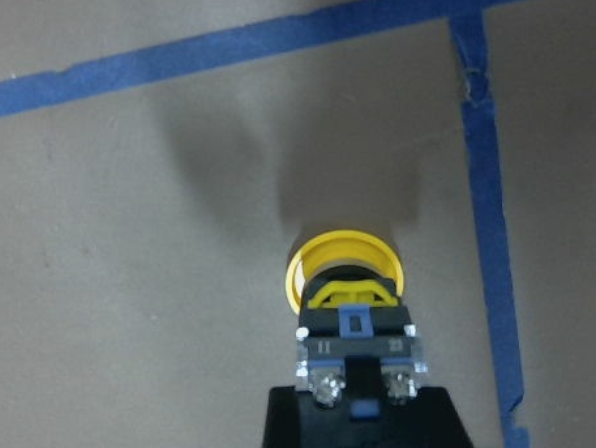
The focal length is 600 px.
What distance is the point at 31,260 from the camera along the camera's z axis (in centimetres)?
20.5

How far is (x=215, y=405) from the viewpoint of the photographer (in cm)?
22.8

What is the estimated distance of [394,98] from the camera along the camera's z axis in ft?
0.593

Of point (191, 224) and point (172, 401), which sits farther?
point (172, 401)

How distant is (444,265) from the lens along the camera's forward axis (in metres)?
0.203

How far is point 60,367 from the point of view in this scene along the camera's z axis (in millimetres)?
222

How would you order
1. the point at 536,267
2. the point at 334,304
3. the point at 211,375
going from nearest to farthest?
the point at 334,304
the point at 536,267
the point at 211,375

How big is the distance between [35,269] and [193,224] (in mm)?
57

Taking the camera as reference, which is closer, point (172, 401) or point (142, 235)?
point (142, 235)

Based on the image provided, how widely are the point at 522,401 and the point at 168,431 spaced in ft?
0.437

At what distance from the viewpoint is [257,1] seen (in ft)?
0.559

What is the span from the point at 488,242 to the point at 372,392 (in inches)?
3.35

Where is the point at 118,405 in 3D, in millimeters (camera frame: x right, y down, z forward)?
(-67, 67, 229)

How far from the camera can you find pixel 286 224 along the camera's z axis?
7.80 inches

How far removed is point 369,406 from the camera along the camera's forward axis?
135 millimetres

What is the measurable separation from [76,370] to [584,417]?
7.47 inches

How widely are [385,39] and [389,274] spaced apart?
2.87 inches

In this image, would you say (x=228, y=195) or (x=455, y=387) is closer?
(x=228, y=195)

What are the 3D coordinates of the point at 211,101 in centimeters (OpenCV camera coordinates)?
(-2.6, -3.7, 18.2)

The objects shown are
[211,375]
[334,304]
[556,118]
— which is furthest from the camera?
[211,375]

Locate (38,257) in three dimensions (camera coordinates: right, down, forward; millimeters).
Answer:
(-87, 11, 205)

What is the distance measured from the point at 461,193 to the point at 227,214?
0.248ft

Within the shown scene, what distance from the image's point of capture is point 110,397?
22.7cm
